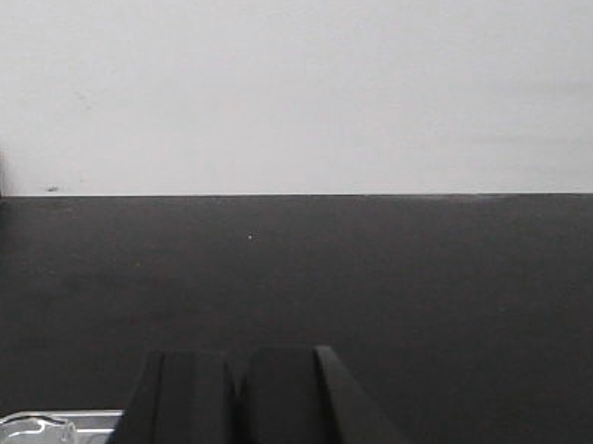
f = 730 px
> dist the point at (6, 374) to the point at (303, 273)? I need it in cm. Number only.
25.9
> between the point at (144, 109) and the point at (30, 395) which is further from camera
point at (144, 109)
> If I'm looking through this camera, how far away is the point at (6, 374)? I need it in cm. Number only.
47.7
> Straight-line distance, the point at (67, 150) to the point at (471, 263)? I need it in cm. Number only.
44.4
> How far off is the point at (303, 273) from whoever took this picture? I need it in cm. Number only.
63.5
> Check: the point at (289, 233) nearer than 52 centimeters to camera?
no
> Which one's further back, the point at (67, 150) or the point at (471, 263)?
point at (67, 150)
